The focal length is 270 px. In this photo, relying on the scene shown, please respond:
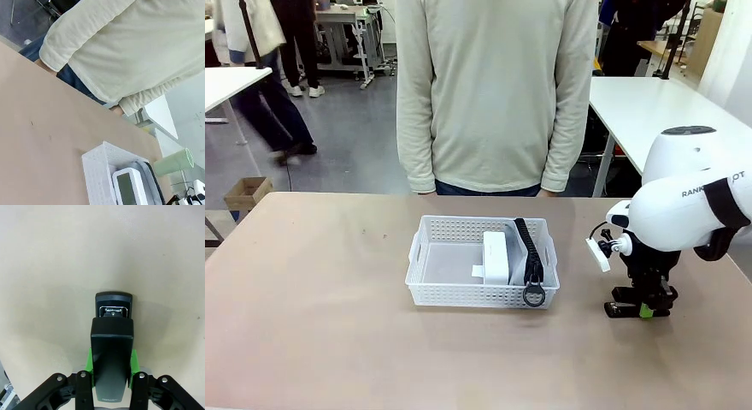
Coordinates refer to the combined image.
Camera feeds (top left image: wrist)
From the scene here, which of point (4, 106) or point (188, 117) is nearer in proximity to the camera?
point (4, 106)

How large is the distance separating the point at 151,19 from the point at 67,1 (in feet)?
5.83

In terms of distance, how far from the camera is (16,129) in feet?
1.67

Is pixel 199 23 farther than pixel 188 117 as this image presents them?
No

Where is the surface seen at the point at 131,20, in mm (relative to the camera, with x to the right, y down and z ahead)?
(74, -222, 708)

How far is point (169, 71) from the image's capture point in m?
0.82

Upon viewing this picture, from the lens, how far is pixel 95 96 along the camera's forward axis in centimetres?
88.3

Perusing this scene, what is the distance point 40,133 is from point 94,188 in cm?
18.3

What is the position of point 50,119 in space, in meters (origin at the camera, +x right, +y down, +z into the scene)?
(-0.120, 0.037, 0.618)

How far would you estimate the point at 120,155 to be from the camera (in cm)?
74.4

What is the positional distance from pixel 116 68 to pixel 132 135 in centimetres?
33.3

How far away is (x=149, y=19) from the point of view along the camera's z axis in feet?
2.30

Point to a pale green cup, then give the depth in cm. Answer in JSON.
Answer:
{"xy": [175, 162], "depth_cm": 105.6}

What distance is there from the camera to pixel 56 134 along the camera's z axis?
61.6cm

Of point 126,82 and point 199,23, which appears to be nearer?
point 199,23

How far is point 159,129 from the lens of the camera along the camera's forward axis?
4.883ft

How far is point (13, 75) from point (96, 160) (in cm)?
27.2

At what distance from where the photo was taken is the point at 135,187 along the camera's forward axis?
2.310 ft
